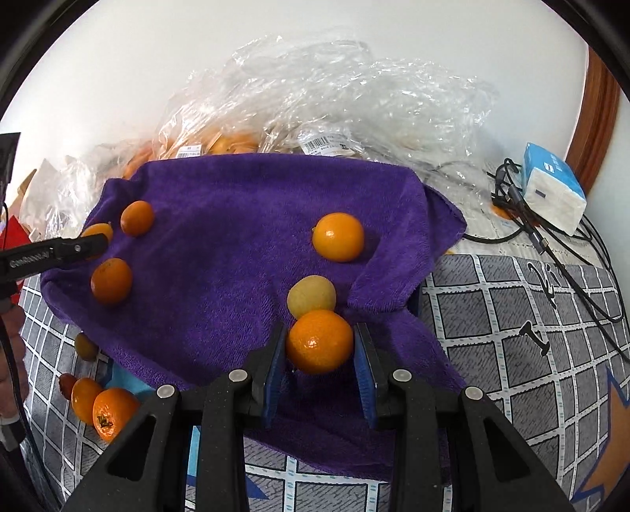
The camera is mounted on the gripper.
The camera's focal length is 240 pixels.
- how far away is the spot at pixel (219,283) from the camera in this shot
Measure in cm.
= 16.1
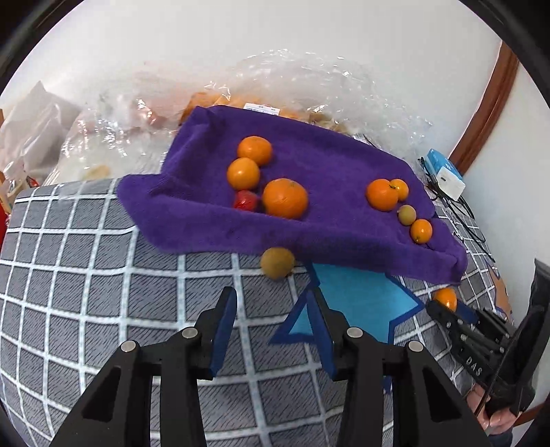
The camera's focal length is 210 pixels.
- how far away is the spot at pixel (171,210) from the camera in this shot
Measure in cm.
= 13.0
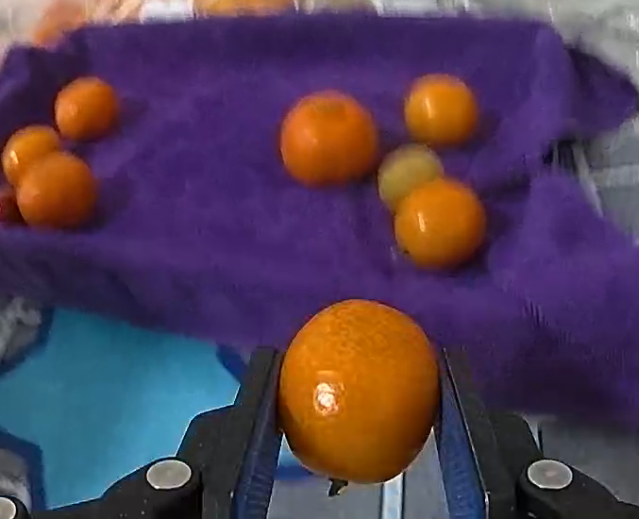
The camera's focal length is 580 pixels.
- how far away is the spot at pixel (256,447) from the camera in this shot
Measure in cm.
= 8.9
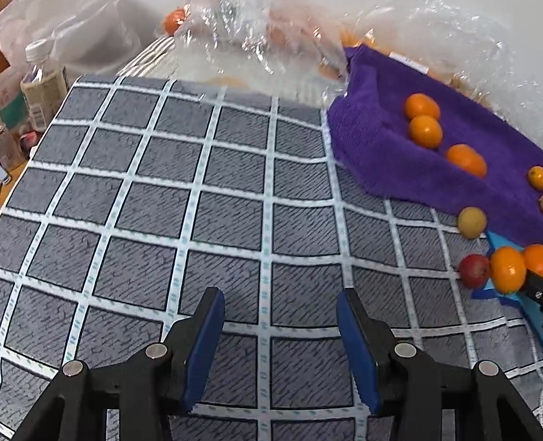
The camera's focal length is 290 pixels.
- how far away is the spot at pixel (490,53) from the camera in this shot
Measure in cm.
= 32.6
